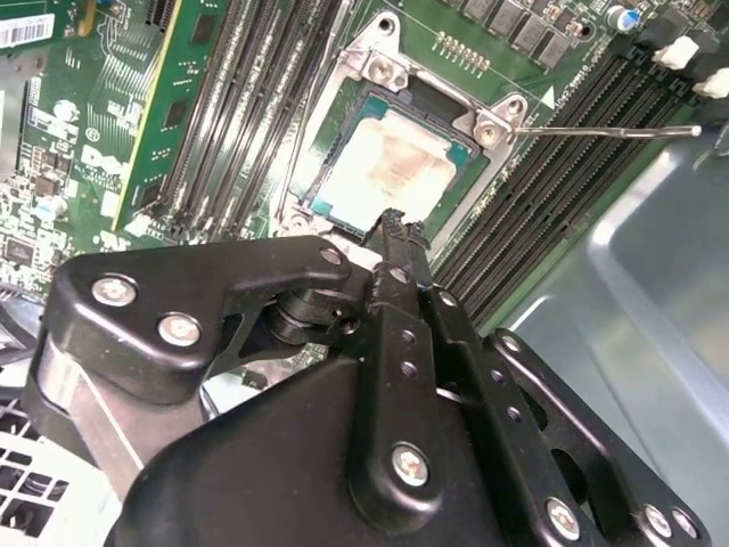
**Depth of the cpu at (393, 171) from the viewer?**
176 mm

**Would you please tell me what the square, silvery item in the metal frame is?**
A computer processor

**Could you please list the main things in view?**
A black robot gripper, a green circuit board, a processor in its socket, memory slots, metal levers and a grey metal panel are in view.

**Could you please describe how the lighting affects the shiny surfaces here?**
Bright, with some glare

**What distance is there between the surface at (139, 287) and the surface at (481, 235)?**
156 mm

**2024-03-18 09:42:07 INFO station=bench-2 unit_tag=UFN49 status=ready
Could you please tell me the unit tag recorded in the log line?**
UFN49

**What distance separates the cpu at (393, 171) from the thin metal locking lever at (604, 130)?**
81 mm

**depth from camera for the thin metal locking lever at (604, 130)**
170 mm

